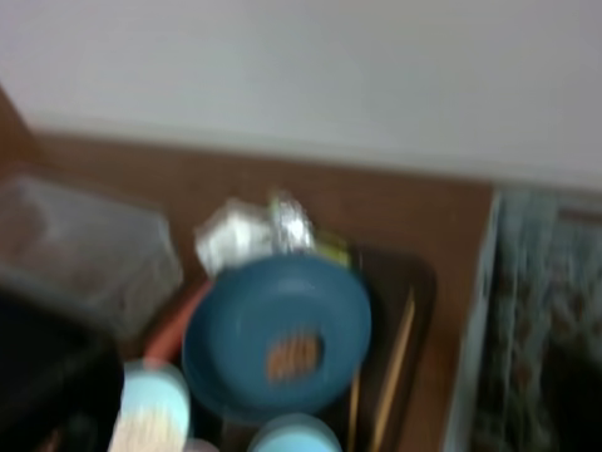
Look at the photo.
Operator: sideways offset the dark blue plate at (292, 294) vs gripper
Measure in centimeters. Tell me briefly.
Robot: Just about 5.4 cm to the left.
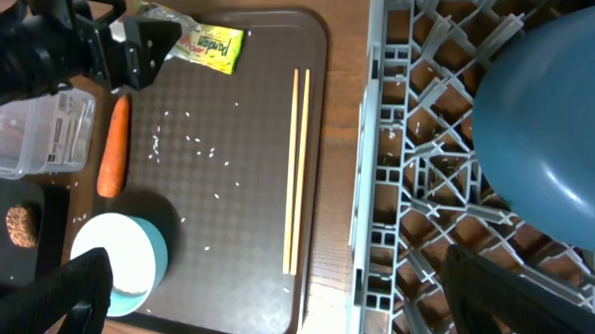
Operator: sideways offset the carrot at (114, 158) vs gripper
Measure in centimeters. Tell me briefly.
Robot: Just about 21.6 cm to the left.
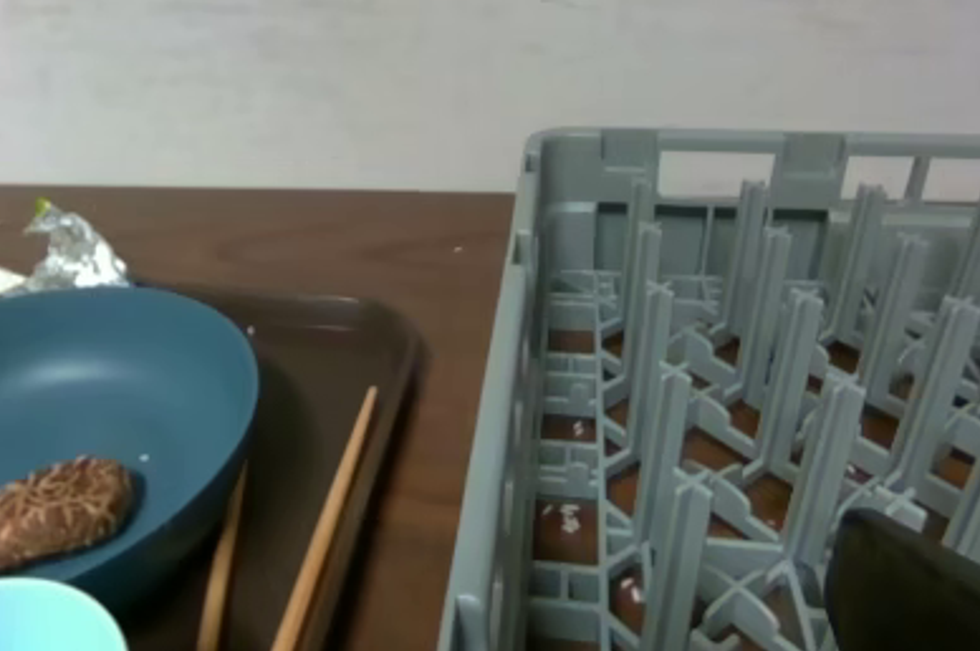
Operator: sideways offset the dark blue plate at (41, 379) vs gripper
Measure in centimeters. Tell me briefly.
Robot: Just about 18.4 cm to the left.
